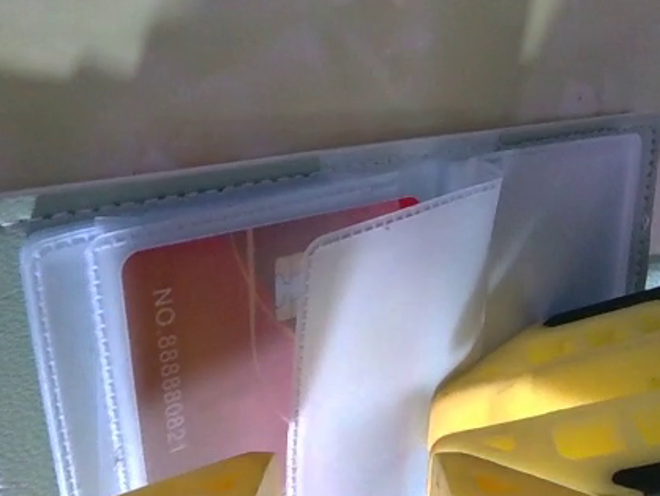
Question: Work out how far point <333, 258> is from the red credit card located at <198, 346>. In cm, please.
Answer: 2.6 centimetres

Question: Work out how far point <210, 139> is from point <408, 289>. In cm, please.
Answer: 4.5 centimetres

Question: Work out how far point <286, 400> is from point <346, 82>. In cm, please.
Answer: 5.4 centimetres

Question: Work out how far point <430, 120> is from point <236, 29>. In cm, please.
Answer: 4.2 centimetres

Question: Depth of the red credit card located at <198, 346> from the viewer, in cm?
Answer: 9.2 centimetres

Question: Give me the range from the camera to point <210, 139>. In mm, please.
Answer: 94 millimetres

